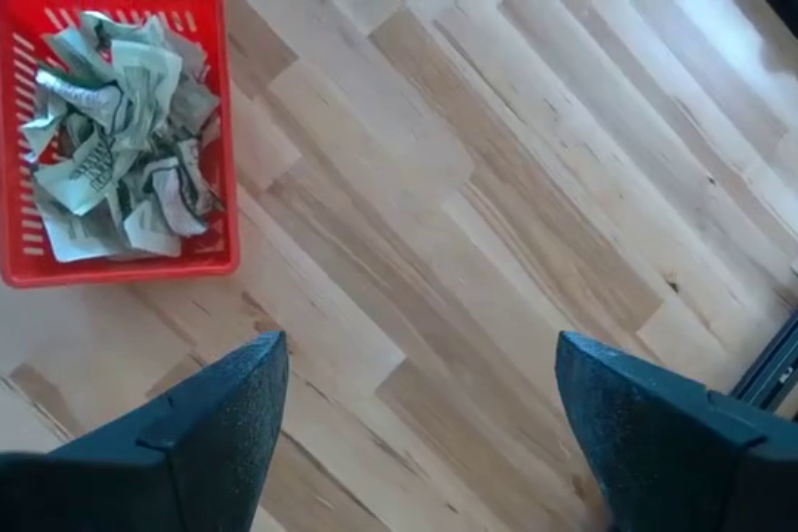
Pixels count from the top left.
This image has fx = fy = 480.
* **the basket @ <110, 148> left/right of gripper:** Left.
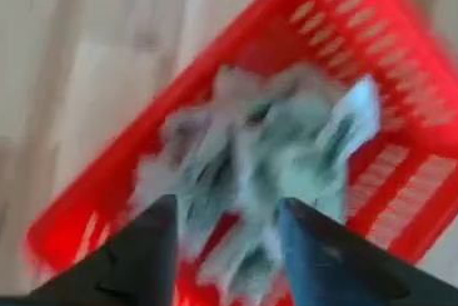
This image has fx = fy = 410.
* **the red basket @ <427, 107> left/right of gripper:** Right.
